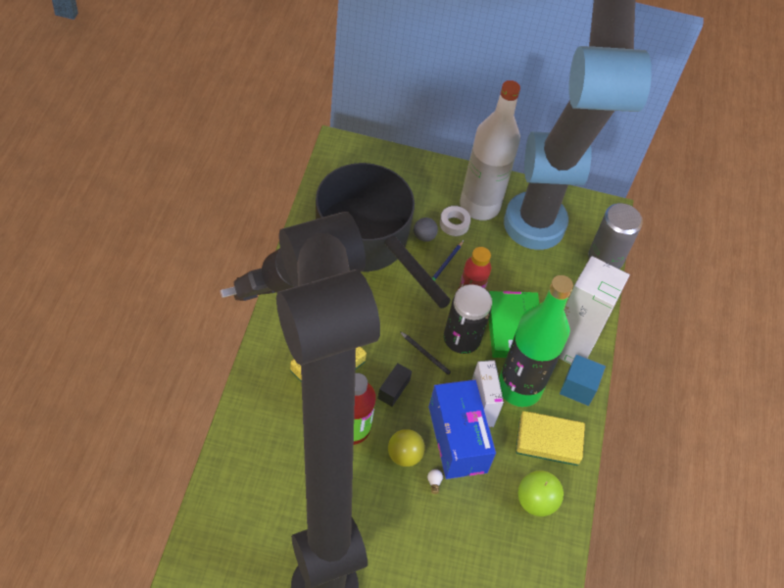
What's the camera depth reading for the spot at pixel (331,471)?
3.8 ft
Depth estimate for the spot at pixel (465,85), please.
6.5 ft
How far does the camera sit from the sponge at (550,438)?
5.4 ft
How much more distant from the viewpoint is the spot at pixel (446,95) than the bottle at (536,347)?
1.6 ft
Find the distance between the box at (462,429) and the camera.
5.2 ft
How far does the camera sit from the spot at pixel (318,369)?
3.3 ft
